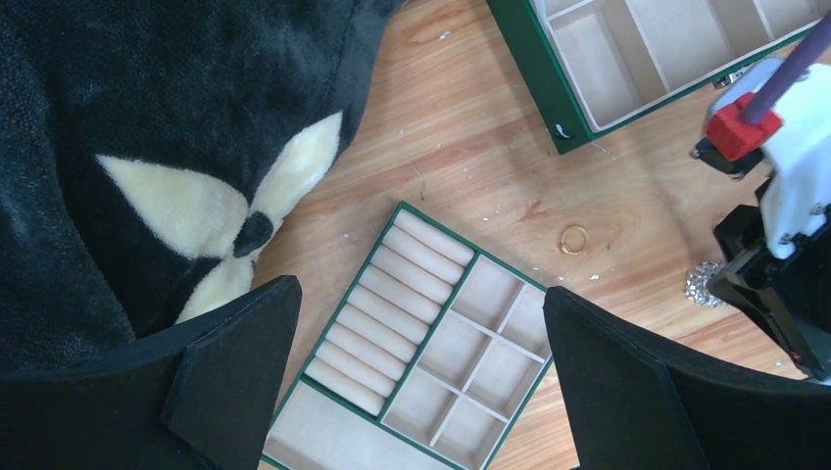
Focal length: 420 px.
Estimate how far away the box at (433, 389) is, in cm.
30.8
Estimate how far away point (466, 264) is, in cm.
30.8
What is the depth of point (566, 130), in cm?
29.2
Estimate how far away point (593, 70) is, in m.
0.317
